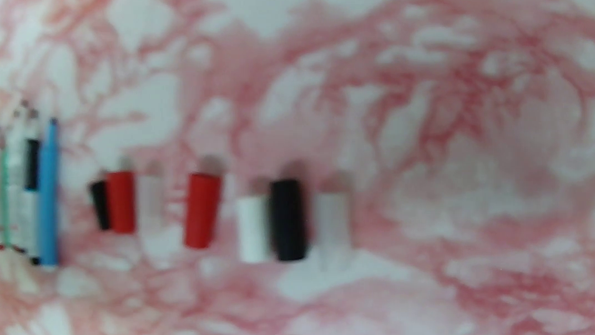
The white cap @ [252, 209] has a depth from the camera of 0.169 metres.
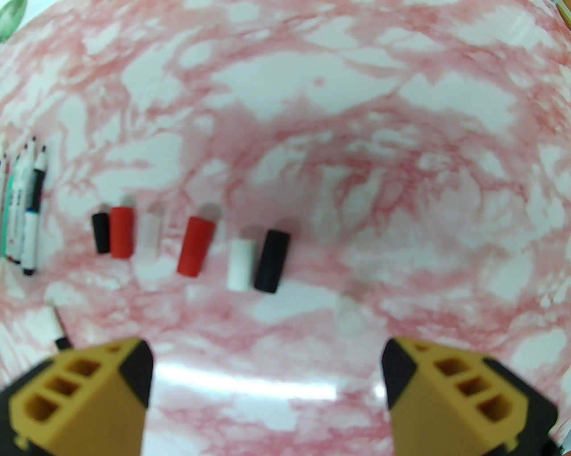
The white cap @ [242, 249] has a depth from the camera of 0.176 metres.
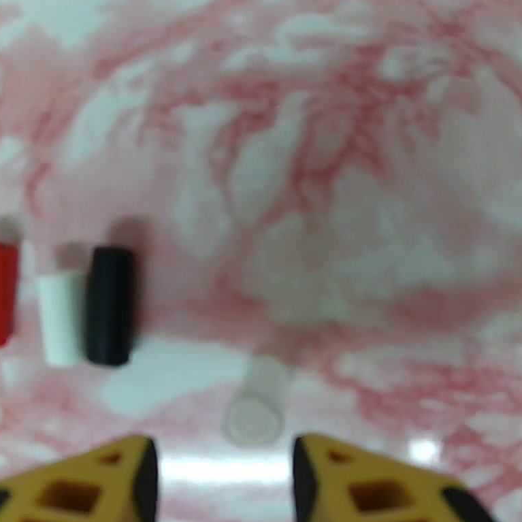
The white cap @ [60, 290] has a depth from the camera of 0.139 metres.
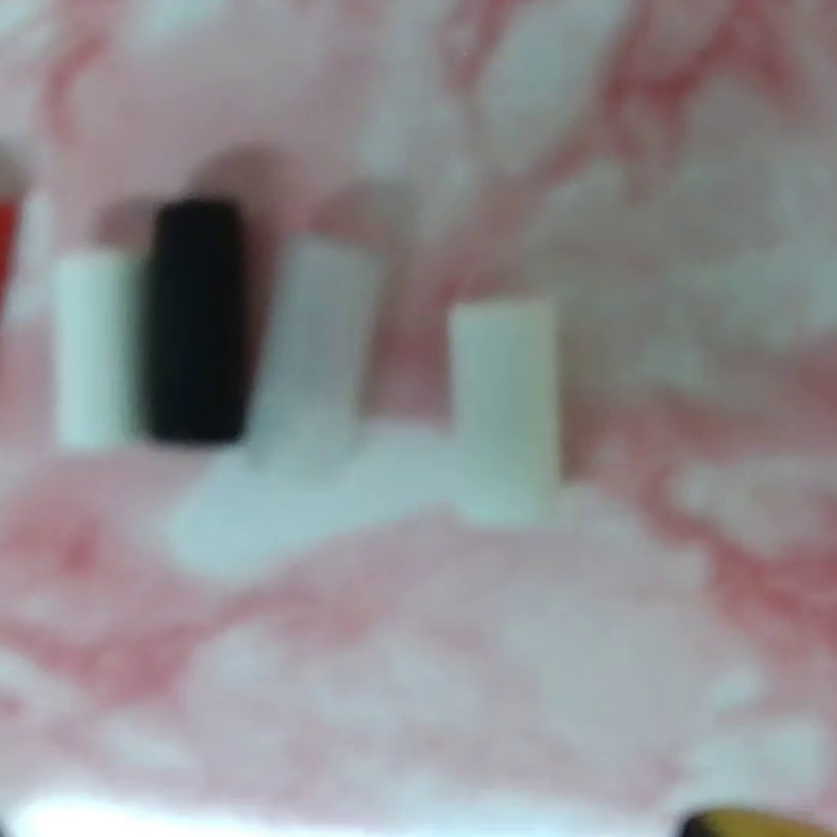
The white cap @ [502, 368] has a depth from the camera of 0.159 metres.
